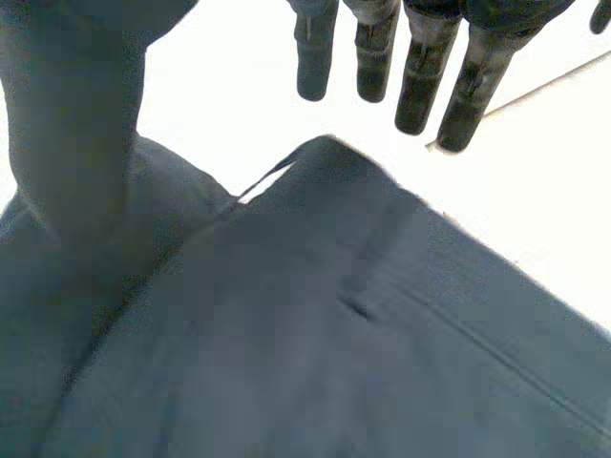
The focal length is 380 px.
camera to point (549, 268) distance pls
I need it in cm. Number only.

62.0

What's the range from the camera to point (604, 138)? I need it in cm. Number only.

65.2

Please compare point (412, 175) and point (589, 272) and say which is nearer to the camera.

point (589, 272)

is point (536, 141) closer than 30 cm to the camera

no

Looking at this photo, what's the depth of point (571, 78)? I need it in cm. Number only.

74.2

